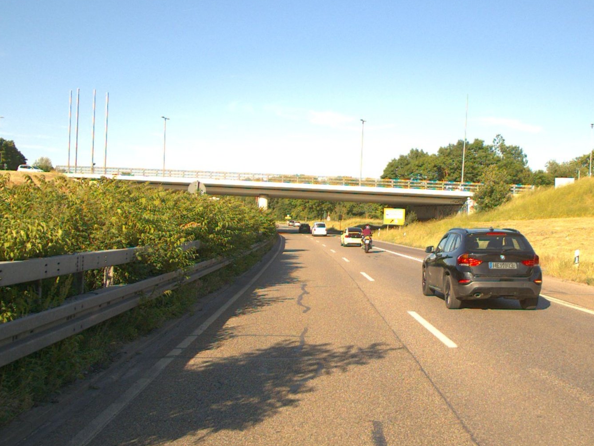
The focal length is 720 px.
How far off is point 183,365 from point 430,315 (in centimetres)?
597

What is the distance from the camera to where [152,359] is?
330 inches

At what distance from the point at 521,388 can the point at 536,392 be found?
0.20 metres

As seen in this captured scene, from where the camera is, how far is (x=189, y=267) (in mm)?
12190

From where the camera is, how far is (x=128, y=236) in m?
11.2

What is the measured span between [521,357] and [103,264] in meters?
5.13

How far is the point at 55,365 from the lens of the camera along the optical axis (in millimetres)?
6573

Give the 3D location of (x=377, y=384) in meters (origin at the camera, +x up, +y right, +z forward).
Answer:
(-1.53, 0.81, 7.08)

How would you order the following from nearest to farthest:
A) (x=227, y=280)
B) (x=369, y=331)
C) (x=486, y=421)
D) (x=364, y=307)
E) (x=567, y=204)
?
(x=486, y=421)
(x=369, y=331)
(x=364, y=307)
(x=227, y=280)
(x=567, y=204)

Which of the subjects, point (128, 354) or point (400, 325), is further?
point (400, 325)

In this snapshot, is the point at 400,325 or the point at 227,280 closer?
the point at 400,325

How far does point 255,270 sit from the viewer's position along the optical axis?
25.4 m

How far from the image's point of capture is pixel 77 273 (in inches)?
305

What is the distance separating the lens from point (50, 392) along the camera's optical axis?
603cm

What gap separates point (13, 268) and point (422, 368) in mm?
4308

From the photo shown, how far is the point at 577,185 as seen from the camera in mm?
67879

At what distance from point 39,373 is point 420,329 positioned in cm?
632

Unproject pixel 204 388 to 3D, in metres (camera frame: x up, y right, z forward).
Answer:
(-1.52, -0.90, 6.96)

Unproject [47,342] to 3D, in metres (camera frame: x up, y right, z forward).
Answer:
(-0.98, -2.13, 6.26)

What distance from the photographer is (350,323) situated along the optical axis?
37.8 feet

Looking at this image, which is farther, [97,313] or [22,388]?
[97,313]

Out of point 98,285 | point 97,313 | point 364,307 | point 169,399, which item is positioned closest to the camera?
point 169,399

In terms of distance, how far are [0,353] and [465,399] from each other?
12.9 ft
